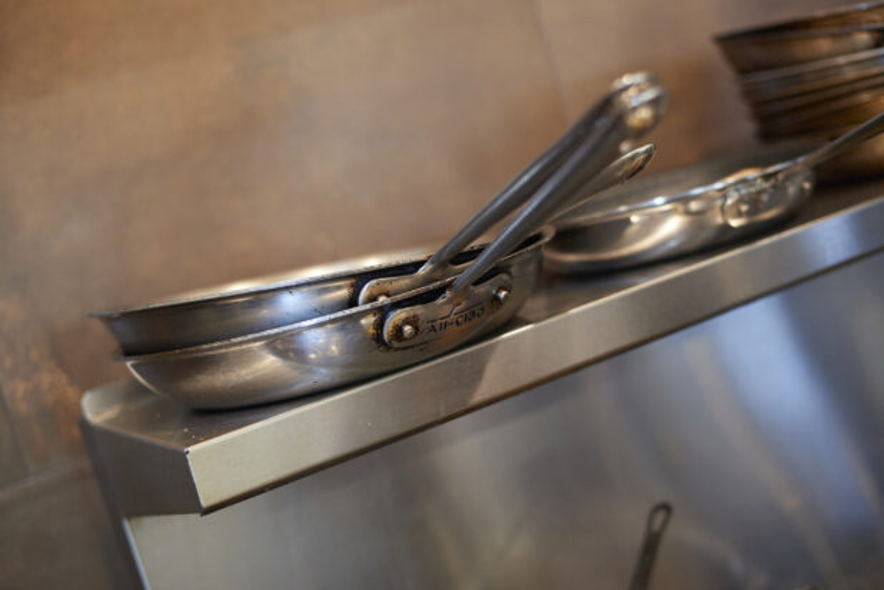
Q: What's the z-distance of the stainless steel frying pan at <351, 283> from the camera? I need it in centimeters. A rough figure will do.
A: 88
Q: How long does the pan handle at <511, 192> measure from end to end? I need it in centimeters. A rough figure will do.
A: 20
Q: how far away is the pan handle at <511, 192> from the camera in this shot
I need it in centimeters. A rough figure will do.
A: 81
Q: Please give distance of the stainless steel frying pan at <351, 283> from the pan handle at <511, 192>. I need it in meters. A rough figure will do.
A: 0.13
